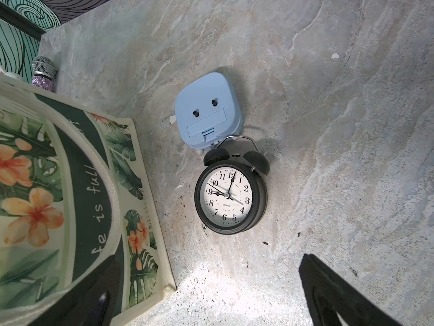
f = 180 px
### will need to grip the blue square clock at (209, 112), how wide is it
~91 mm.

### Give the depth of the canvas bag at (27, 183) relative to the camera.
~164 mm.

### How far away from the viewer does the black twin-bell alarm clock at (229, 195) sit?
~228 mm.

